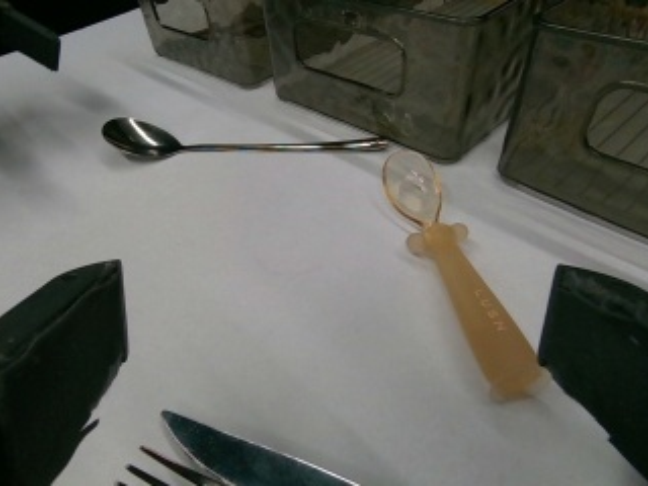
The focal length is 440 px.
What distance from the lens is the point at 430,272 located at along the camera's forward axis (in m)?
0.195

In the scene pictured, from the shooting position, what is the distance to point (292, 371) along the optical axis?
0.543 feet

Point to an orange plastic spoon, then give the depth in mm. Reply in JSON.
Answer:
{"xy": [464, 292], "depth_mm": 171}

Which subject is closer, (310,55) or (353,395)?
(353,395)

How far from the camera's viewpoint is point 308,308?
186mm

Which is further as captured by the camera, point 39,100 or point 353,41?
point 39,100

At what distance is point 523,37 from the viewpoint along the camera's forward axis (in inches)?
9.22

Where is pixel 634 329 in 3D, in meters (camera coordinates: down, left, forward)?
(0.013, -0.046, 0.070)

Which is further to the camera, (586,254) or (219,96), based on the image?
(219,96)

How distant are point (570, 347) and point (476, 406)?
0.081 m

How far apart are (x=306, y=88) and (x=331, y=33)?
0.046m

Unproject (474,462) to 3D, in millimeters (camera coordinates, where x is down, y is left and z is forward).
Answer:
(68, -46, 140)

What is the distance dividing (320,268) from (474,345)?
73 mm

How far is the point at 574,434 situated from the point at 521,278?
0.064m

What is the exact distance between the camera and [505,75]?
0.240m

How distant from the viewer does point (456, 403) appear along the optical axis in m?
0.153

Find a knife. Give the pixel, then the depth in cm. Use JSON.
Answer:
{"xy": [252, 462], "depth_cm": 13.8}

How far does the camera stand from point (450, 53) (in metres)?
0.209

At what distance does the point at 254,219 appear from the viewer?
0.752 feet
